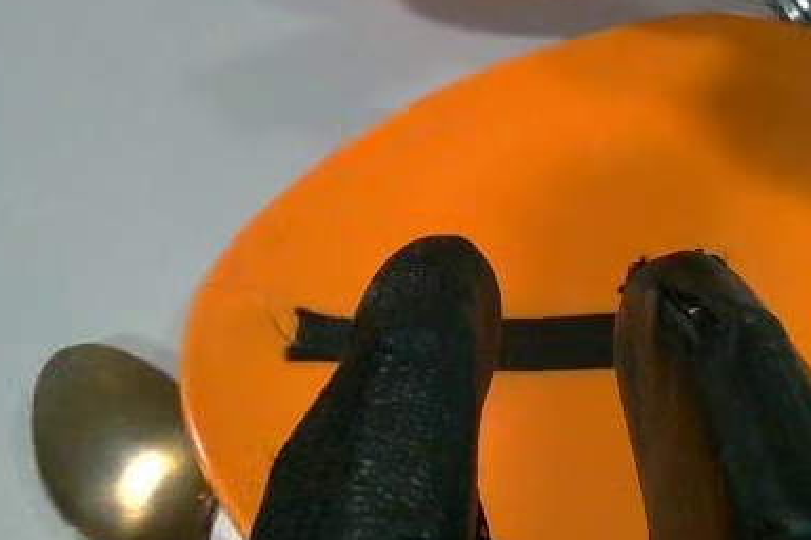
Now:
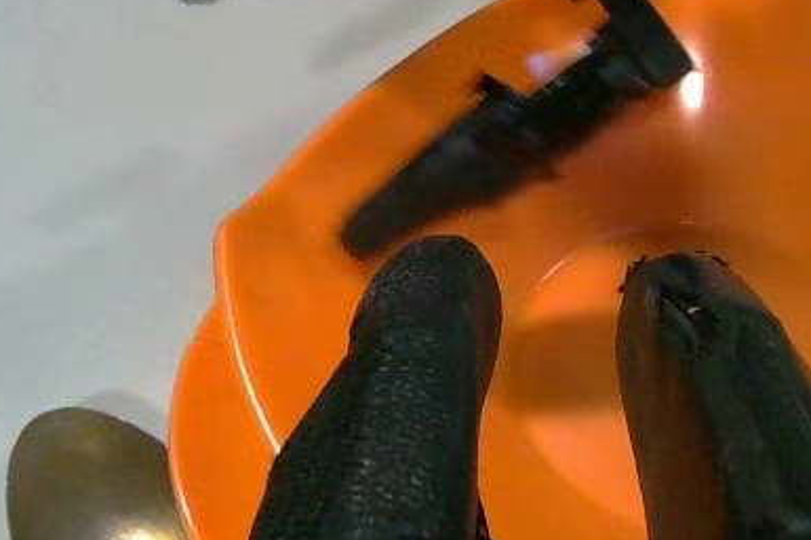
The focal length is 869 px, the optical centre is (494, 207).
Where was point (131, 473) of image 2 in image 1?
[146, 403]
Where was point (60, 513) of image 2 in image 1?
[79, 436]
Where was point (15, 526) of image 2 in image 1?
[39, 448]
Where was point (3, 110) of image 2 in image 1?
[31, 79]
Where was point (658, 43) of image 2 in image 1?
moved
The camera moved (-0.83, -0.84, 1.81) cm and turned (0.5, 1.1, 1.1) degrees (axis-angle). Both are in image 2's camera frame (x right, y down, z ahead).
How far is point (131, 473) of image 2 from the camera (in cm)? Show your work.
In image 1: (146, 403)
Lens distortion: small
With the camera's turn undone = (146, 403) rotated by (-0.5, -1.1, -1.1) degrees = (130, 419)
Disparity in y = 419 - 473 = -54 px
Pixels from centre = 419 - 207 = 212 px
Depth = (focal length * move down - pixels from centre * move ahead) / disparity = (869 * (-0.84) - 212 * 1.81) / (-54) = (-729.96 - 383.72) / (-54) = -1113.68 / (-54) = 20.6 cm
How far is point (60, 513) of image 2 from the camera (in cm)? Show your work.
In image 1: (79, 436)
Lens distortion: small
With the camera's turn undone = (79, 436) rotated by (-0.5, -1.1, -1.1) degrees = (62, 455)
Disparity in y = 455 - 513 = -58 px
Pixels from centre = 455 - 207 = 248 px
Depth = (focal length * move down - pixels from centre * move ahead) / disparity = (869 * (-0.84) - 248 * 1.81) / (-58) = (-729.96 - 448.88) / (-58) = -1178.84 / (-58) = 20.3 cm
